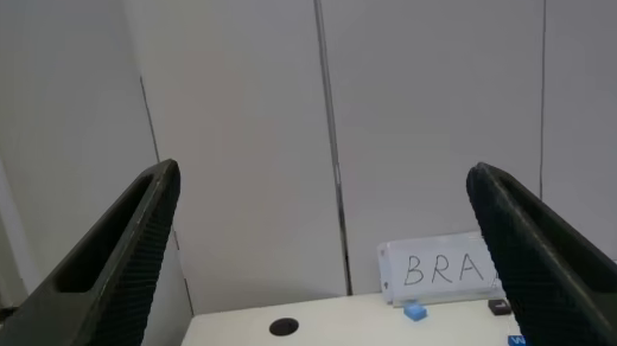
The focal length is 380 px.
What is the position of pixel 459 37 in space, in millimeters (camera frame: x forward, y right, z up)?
(720, 275, 248)

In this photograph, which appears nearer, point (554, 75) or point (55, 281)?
point (55, 281)

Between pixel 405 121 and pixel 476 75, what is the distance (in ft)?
0.508

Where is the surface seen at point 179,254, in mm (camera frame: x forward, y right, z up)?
(795, -274, -173)

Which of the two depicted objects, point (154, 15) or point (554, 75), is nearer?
point (154, 15)

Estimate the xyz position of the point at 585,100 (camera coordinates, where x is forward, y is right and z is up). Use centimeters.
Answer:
(76.0, 53.1, 13.9)

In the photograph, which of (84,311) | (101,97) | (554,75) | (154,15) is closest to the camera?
(84,311)

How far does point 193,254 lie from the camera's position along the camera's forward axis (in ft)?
2.605

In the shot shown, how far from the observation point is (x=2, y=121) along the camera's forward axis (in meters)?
0.479

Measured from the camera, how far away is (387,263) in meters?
0.780

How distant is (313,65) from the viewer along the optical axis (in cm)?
71.8

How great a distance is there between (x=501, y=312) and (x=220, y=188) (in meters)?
0.575

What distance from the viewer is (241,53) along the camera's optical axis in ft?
2.327

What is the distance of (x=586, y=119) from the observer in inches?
30.24

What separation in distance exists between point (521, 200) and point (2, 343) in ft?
0.389

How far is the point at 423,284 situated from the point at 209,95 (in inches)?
22.00

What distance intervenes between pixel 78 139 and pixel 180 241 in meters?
0.299

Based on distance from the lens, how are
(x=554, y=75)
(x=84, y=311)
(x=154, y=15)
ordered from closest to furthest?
1. (x=84, y=311)
2. (x=154, y=15)
3. (x=554, y=75)

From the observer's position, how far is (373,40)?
28.04 inches

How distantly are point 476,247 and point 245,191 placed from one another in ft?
1.578

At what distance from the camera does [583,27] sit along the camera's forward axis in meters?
0.732

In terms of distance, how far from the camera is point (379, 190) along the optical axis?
774 millimetres

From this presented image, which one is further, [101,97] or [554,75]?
[554,75]
